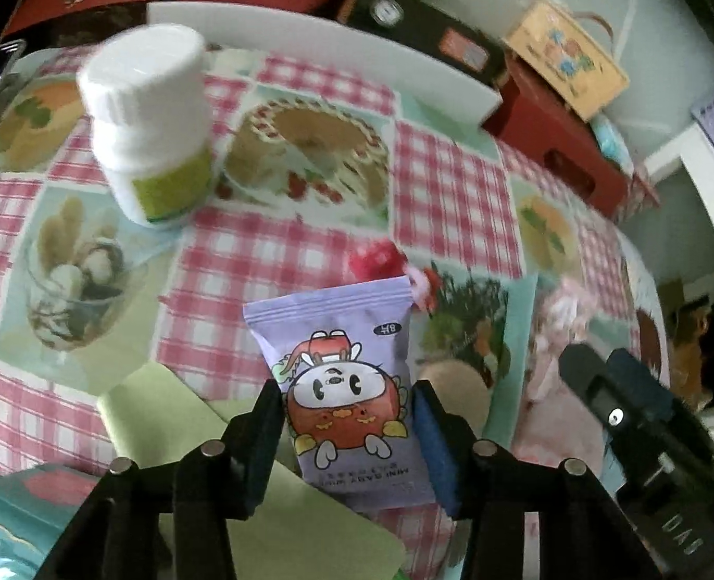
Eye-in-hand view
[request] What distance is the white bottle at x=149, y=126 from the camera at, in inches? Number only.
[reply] 3.4
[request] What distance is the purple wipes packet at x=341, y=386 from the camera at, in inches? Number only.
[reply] 4.2
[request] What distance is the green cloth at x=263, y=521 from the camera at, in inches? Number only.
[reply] 4.1
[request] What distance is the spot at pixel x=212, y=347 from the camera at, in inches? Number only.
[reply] 5.6
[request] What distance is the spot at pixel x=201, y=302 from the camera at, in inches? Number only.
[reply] 5.8
